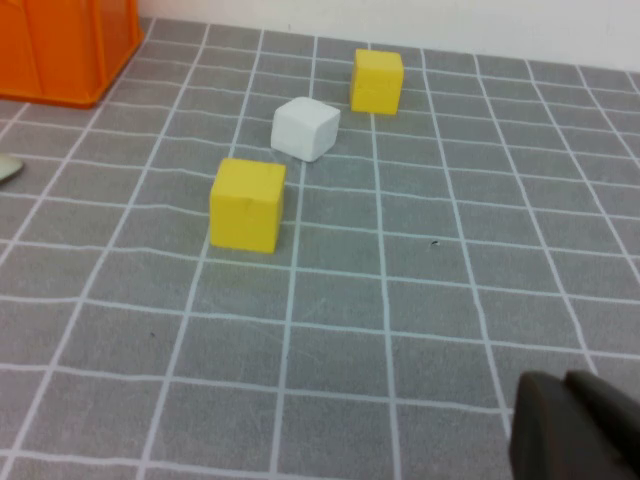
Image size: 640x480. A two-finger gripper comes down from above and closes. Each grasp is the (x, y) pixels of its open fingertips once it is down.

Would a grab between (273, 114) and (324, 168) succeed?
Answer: Yes

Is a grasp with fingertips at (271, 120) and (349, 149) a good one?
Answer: Yes

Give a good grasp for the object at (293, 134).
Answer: [[256, 125], [345, 156]]

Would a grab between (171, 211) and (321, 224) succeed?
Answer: Yes

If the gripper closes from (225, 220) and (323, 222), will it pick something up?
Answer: No

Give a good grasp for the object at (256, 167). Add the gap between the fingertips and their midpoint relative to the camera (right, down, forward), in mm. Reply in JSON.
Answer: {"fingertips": [[195, 212], [298, 224]], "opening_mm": 58, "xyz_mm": [-40, -20, 341]}

